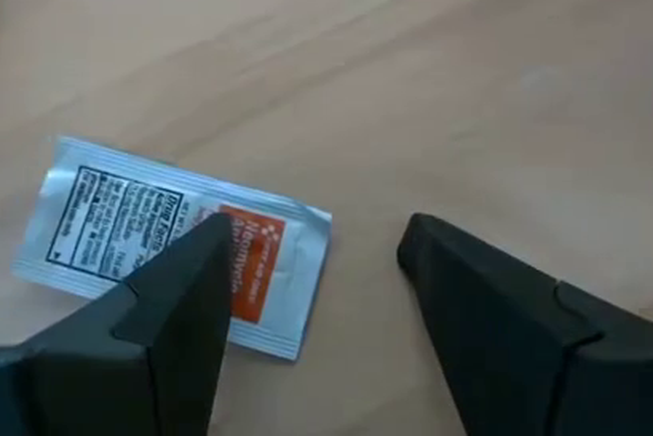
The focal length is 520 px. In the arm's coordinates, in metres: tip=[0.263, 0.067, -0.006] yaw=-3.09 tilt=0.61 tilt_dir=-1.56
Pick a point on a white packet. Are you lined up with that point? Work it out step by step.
White packet: pixel (123, 203)
Spot straight below the gripper: (332, 243)
Gap right in the image: about -0.044 m
Gap up in the image: about 0.008 m
Image right, in the arm's axes = (cos(yaw), sin(yaw)) = (cos(-3.09), sin(-3.09)) = (-0.999, -0.052)
Image up, in the arm's axes = (-sin(yaw), cos(yaw)) = (0.052, -0.999)
Move = gap right * image right + gap up * image up = -0.044 * (-0.999, -0.052) + 0.008 * (0.052, -0.999) = (0.044, -0.006) m
Goal = tip + move = (0.263, 0.067) + (0.044, -0.006) = (0.307, 0.061) m
Length of the move = sqrt(0.044^2 + (-0.006)^2) = 0.044 m
Lined up (within 0.02 m)? 0.044 >= 0.02, so no
